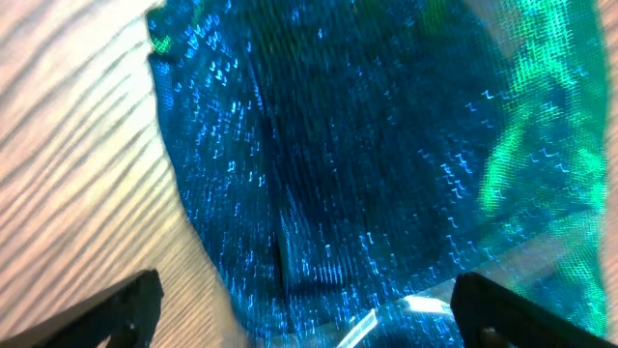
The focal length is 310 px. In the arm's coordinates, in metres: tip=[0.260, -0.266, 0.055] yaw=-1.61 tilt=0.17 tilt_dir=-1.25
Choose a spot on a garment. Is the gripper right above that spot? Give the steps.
Garment: at (384, 150)
Where the gripper would land: (285, 195)
Error right in the image: about 0.049 m
Error up in the image: about 0.022 m
Image right, in the arm's axes = (cos(yaw), sin(yaw)) = (cos(-1.61), sin(-1.61)) = (-0.039, -0.999)
Image up, in the arm's axes = (-sin(yaw), cos(yaw)) = (0.999, -0.039)
Move = error right * image right + error up * image up = 0.049 * (-0.039, -0.999) + 0.022 * (0.999, -0.039) = (0.020, -0.050) m
New position = tip + move = (0.260, -0.266) + (0.020, -0.050) = (0.280, -0.316) m
Length of the move = sqrt(0.020^2 + (-0.050)^2) = 0.054 m
Lined up (within 0.02 m)? 0.054 >= 0.02, so no
